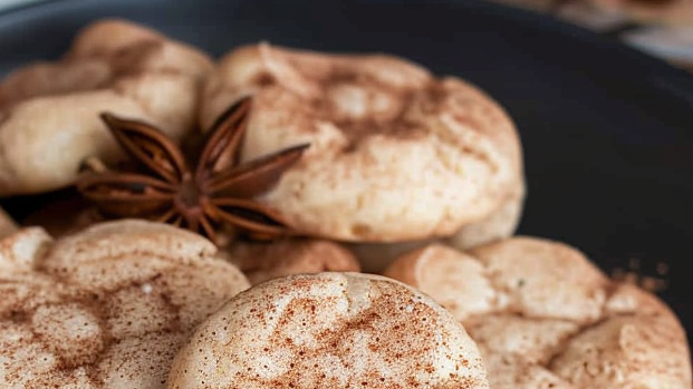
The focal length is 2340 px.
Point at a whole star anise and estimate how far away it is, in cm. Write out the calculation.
Location: (190, 180)
Opposite edges: (85, 171), (273, 185)
Span in the image = √((273 − 85)² + (185 − 171)²) = 189 px
Real span ≈ 3.4 cm
Depth = focal length × real span ÷ span in the image = 2340 × 3.4 ÷ 189 = 42.1 cm
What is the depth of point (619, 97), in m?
0.457
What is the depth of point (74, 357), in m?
0.377
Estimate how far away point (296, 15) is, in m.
0.478
